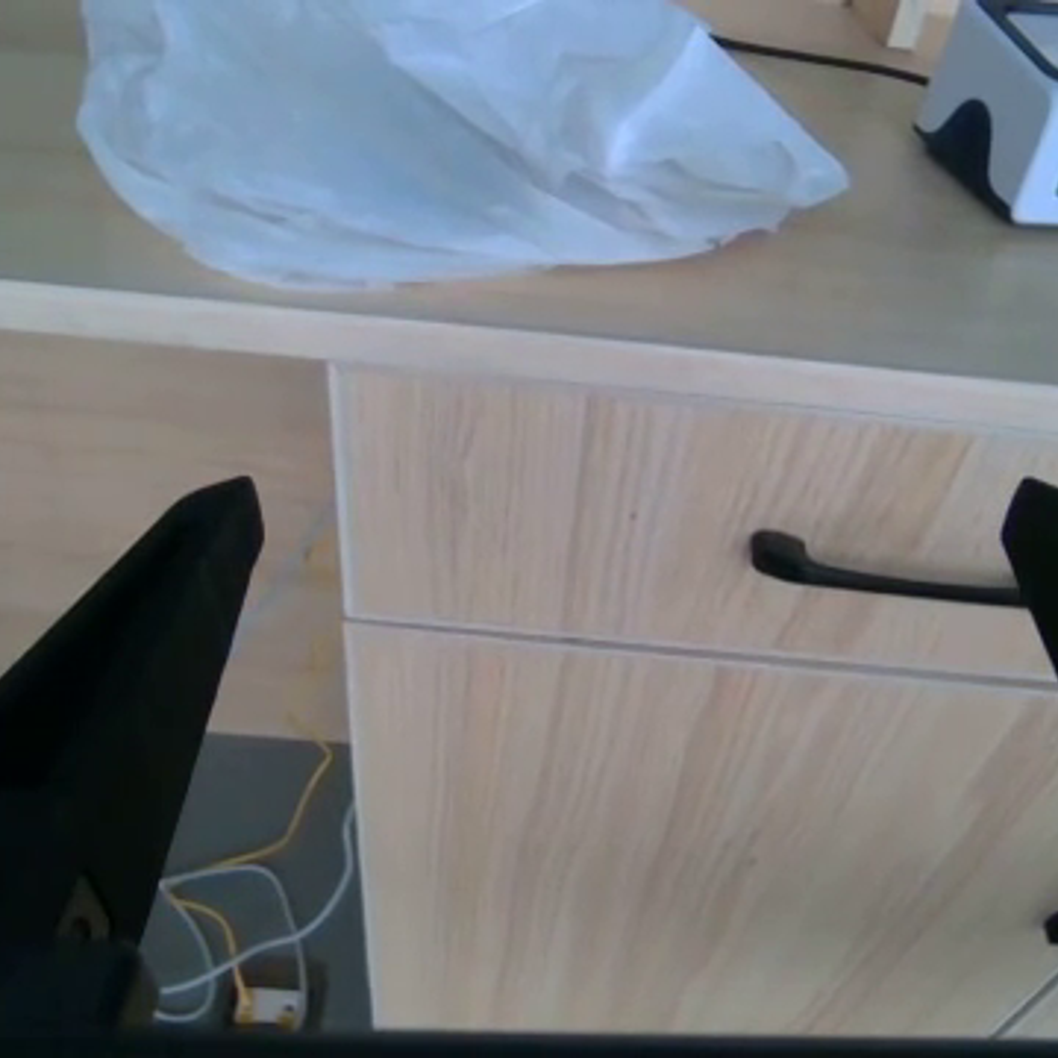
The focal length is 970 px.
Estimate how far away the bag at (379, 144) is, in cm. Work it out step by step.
Actual size ≈ 23.0 cm
Endpoints: (83, 144), (818, 144)
Apparent size = 818 - 83 = 735 px
Distance = focal length · actual size / apparent size = 970 · 23.0 / 735 = 30.4 cm
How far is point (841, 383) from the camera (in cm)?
31.1
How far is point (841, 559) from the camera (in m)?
0.366
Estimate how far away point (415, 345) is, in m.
0.302
